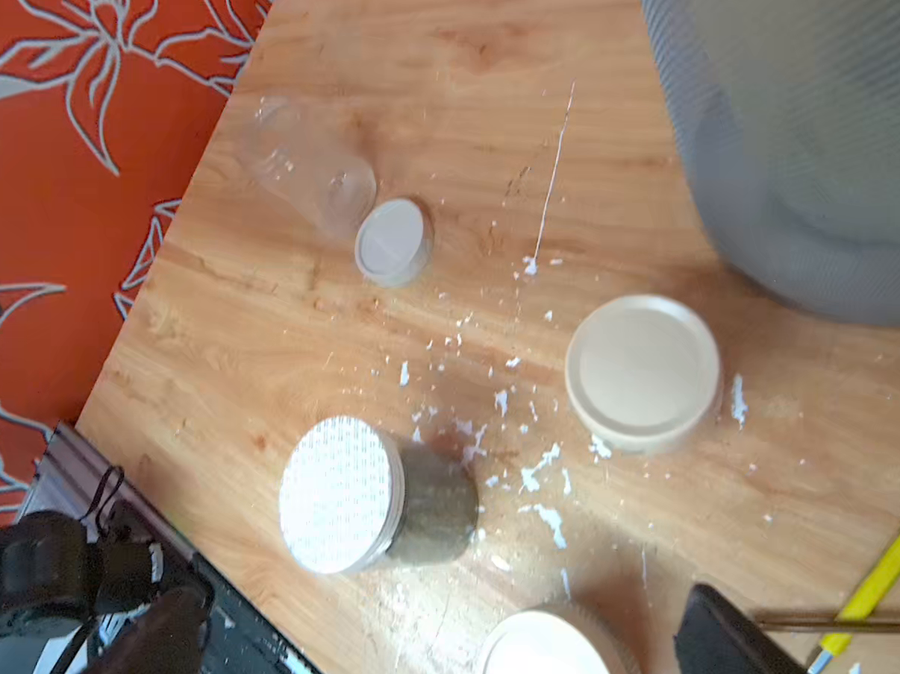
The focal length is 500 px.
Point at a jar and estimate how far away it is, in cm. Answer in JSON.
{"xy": [375, 499], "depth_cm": 28.5}
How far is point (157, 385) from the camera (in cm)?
62.4
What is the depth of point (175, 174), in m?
0.765
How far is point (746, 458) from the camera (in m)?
0.308
